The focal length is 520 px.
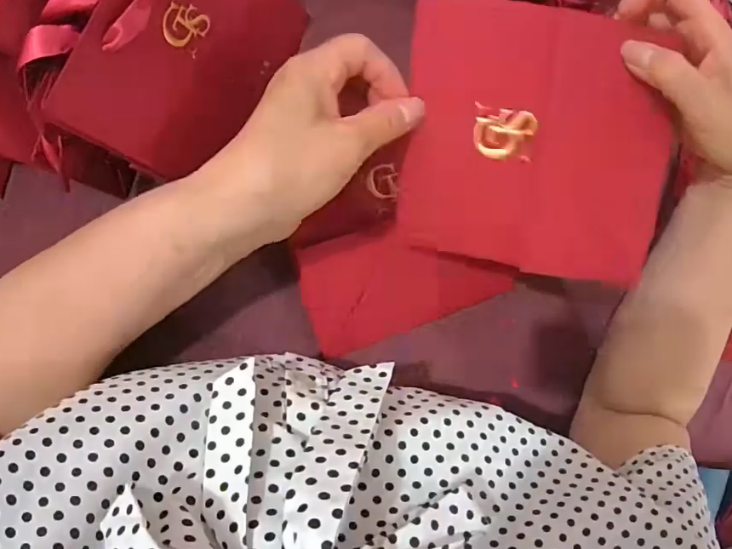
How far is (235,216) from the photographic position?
21.2 cm

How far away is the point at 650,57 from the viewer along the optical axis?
0.200 m

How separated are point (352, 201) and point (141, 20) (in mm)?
156

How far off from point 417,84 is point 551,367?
220mm

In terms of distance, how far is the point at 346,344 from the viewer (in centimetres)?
31.2

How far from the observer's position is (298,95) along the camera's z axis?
218 millimetres

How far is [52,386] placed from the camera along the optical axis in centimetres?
19.8

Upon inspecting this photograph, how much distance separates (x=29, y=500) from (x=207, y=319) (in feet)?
0.514

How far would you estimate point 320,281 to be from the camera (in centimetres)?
30.3

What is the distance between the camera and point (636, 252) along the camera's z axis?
251mm

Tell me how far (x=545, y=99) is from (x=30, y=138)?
0.252m

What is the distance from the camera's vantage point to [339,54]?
230mm

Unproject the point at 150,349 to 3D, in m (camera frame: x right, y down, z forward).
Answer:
(-0.120, 0.041, 0.272)

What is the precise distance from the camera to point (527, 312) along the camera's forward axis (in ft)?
1.146

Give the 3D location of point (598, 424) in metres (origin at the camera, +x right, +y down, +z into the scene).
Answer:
(0.159, 0.102, 0.321)

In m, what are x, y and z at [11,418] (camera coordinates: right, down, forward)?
(-0.163, 0.063, 0.192)
